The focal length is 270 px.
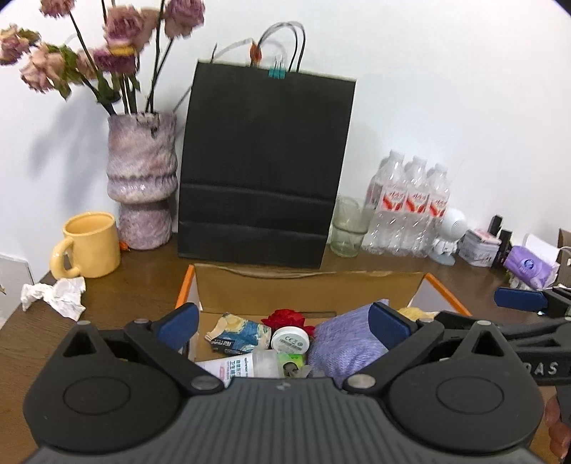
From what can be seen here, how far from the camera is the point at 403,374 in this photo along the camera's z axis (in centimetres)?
5.9

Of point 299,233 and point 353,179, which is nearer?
point 299,233

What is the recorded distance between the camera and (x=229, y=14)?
1.214 ft

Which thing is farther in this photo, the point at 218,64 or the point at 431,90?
the point at 431,90

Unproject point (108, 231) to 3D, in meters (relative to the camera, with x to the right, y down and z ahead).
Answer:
(-0.267, -0.010, 0.341)

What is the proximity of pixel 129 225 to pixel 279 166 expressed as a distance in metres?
0.281

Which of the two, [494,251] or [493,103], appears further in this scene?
[494,251]

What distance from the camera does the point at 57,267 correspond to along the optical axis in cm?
27.1

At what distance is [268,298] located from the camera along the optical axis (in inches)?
13.01

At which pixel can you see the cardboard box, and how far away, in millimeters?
(307,282), 328 millimeters

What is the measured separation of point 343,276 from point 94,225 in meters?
0.411

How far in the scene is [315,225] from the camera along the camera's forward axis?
17.53 inches

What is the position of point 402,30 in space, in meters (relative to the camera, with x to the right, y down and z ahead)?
(0.254, -0.452, 0.403)

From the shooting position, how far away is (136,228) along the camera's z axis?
1.378 feet

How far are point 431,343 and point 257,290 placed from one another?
0.263 metres

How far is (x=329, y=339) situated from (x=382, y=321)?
0.162 metres

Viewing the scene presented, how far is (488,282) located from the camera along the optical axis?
20.17 inches

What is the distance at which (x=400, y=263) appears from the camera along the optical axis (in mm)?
547
